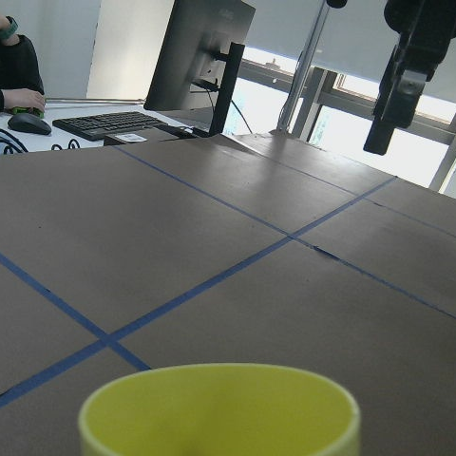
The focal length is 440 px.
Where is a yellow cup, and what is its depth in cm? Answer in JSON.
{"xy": [196, 408], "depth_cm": 14.9}
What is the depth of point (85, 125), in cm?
124.8
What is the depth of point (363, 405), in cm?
38.0
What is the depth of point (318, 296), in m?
0.533
